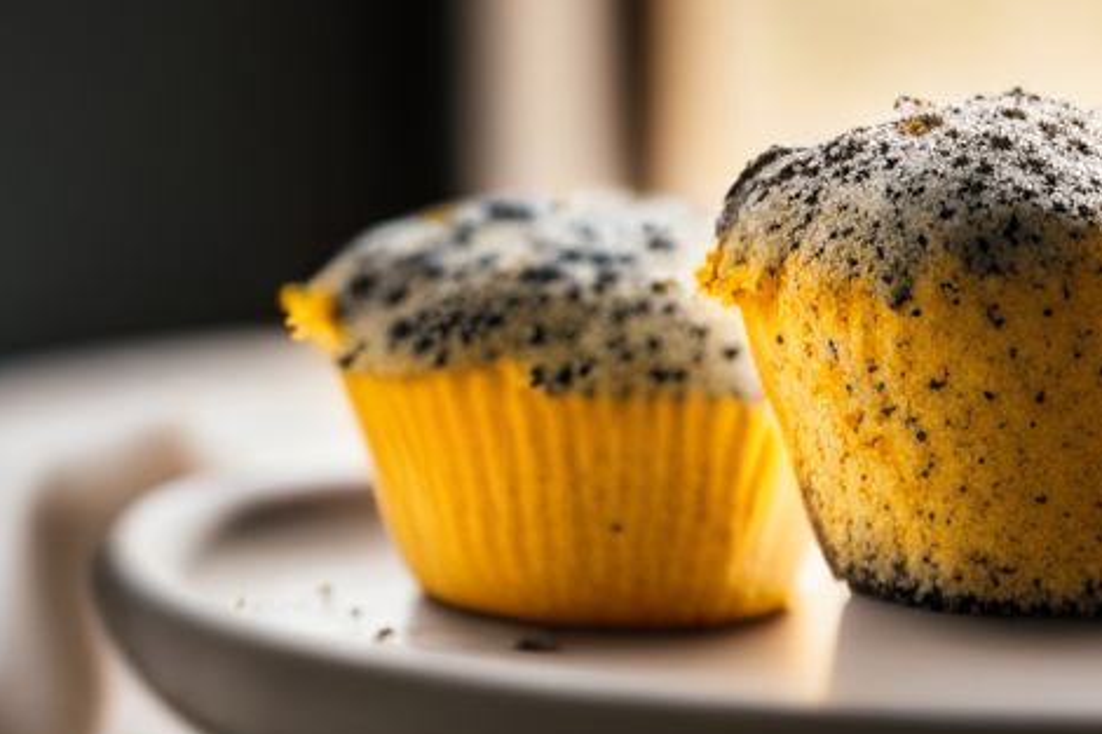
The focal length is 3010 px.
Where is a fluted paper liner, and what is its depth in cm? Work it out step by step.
Pixel: (582, 498)
Opposite edges: (371, 456), (803, 540)
Size in the image = √((803 - 371)² + (540 - 456)²) = 440 px
Actual size ≈ 5.9 cm
Depth = focal length · actual size / size in the image = 3010 · 5.9 / 440 = 40.4 cm
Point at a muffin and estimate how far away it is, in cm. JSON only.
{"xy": [1021, 345], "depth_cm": 37.2}
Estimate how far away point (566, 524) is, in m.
0.404
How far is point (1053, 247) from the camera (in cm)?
36.6
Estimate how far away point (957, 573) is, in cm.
38.4
